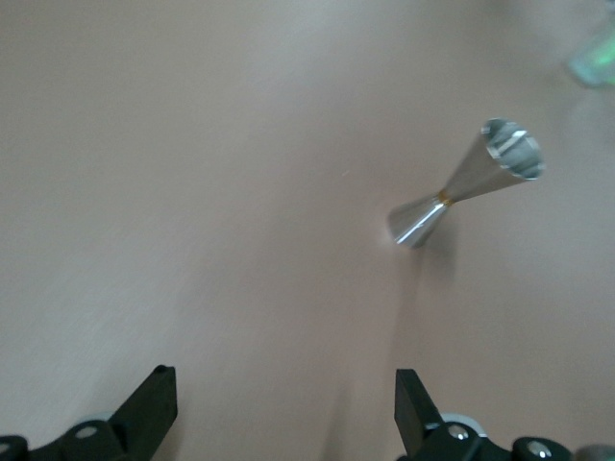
the jigger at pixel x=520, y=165 lateral side vs the fingertips ... right
the jigger distance from lens (m) ... 0.243
Image up/down needed from the tool axis for the jigger ... up
